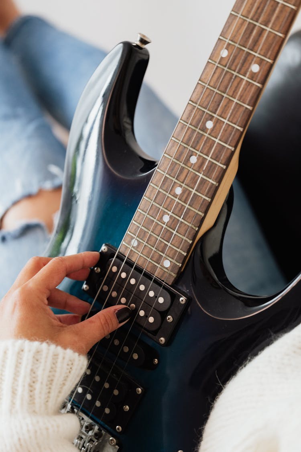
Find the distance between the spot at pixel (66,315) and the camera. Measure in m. 0.603 m
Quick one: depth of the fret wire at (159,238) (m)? 0.569 m
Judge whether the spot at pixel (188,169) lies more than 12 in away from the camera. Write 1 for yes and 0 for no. 1
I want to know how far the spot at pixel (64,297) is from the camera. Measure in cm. 60.2 cm
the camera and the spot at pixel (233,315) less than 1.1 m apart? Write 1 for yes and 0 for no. 1
